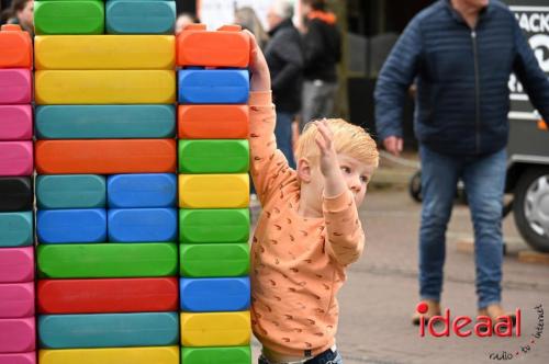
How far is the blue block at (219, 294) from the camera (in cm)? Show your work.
Opposite edges: (179, 294), (250, 294)
True span ≈ 20.0 cm
Apparent span = 250 - 179 = 71 px
Focal length ≈ 2640 px
Depth = focal length * true span / apparent span = 2640 * 20.0 / 71 = 743.7 cm
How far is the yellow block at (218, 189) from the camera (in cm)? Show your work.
Opposite edges: (178, 191), (249, 190)
True span ≈ 20.0 cm
Apparent span = sqrt((249 - 178)^2 + (191 - 190)^2) = 71 px
Depth = focal length * true span / apparent span = 2640 * 20.0 / 71 = 743.7 cm
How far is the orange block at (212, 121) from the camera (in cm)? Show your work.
Opposite edges: (177, 121), (248, 121)
True span ≈ 20.0 cm
Apparent span = 248 - 177 = 71 px
Depth = focal length * true span / apparent span = 2640 * 20.0 / 71 = 743.7 cm
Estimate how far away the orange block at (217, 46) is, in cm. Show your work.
Opposite edges: (176, 45), (250, 47)
True span ≈ 20.8 cm
Apparent span = sqrt((250 - 176)^2 + (47 - 45)^2) = 74 px
Depth = focal length * true span / apparent span = 2640 * 20.8 / 74 = 742.1 cm
